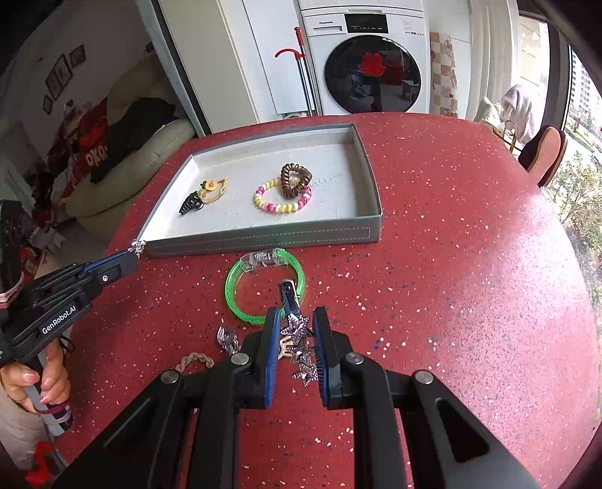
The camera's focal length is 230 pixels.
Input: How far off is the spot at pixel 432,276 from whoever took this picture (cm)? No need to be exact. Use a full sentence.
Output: Along the camera's viewing axis, the spot at pixel 432,276 is 18 cm out.
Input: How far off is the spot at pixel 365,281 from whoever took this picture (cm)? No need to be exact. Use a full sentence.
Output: Along the camera's viewing axis, the spot at pixel 365,281 is 20 cm out.
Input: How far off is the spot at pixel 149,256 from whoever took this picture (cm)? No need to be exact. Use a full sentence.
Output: Along the camera's viewing axis, the spot at pixel 149,256 is 28 cm out.
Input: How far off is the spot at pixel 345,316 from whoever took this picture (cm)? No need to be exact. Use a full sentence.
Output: Along the camera's viewing axis, the spot at pixel 345,316 is 18 cm out.
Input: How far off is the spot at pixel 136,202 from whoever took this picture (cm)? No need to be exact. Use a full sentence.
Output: Along the camera's viewing axis, the spot at pixel 136,202 is 40 cm out.
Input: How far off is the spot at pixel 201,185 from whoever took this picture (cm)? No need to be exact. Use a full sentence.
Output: Along the camera's viewing axis, the spot at pixel 201,185 is 32 cm out.
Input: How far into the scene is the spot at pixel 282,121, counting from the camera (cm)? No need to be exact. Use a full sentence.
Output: The estimated depth of the spot at pixel 282,121 from the camera is 45 cm.
